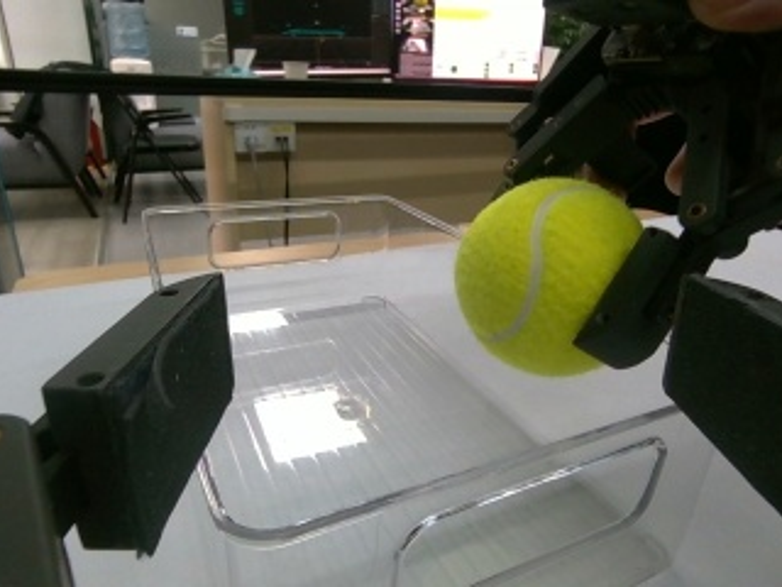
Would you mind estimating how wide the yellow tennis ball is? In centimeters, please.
4.7 cm
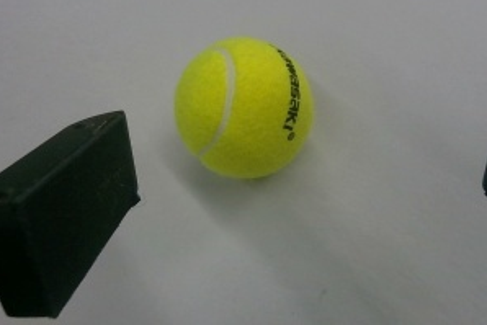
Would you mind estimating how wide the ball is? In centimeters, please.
6.2 cm
